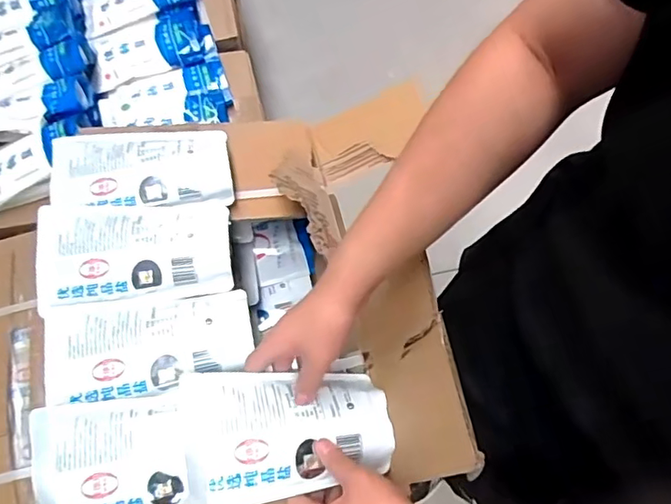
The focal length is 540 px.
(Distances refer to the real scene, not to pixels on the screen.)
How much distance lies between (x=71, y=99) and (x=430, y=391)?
70.6 centimetres

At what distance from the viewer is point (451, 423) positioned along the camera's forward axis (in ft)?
1.502

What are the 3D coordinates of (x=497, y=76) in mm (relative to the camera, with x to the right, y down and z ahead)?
(114, -123, 381)

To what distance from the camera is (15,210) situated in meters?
0.823

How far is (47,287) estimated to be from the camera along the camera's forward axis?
1.834ft

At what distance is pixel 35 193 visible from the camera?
0.833m

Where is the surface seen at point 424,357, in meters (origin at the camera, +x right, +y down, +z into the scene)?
(0.081, 0.095, 0.491)

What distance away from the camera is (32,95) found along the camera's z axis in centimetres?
84.1

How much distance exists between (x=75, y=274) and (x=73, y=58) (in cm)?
48.9

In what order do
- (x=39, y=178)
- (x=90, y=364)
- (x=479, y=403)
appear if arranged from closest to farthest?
(x=479, y=403), (x=90, y=364), (x=39, y=178)

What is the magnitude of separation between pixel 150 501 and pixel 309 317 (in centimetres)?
21.5

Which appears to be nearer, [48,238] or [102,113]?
[48,238]

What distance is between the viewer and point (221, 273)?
1.904 ft

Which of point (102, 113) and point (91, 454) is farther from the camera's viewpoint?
point (102, 113)

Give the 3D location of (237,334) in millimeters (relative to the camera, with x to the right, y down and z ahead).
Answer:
(-100, 83, 550)

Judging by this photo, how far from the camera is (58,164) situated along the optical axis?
0.613 metres

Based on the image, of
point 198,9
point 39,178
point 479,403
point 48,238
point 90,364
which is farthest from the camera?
point 198,9

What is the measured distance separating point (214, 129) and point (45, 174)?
315mm

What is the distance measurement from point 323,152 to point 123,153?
0.793 feet

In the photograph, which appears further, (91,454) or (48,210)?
(48,210)

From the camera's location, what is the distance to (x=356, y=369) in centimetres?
58.6

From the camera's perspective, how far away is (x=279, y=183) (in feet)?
1.991

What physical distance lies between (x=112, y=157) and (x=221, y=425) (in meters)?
0.330
